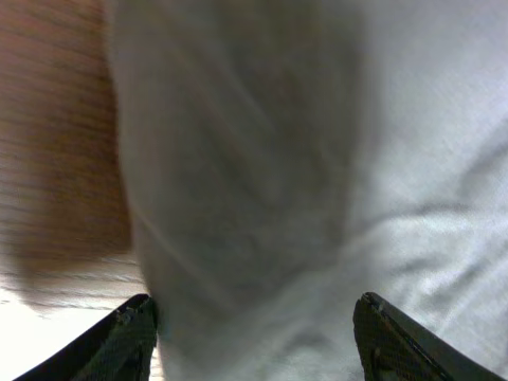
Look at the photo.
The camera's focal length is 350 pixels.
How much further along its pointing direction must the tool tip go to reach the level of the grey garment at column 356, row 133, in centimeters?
5.9 cm
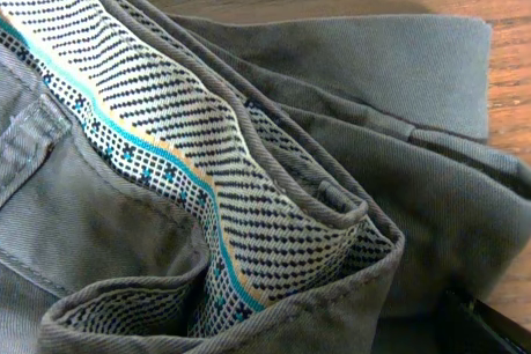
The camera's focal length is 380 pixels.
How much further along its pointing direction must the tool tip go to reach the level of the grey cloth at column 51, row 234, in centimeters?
2.1 cm
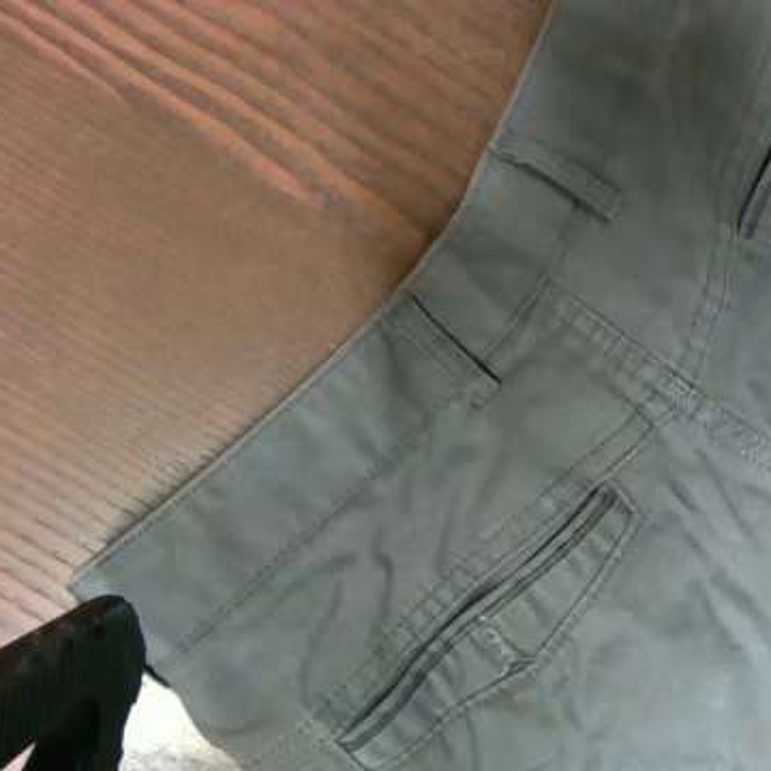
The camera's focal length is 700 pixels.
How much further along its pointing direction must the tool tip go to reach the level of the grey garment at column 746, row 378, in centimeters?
17.9 cm
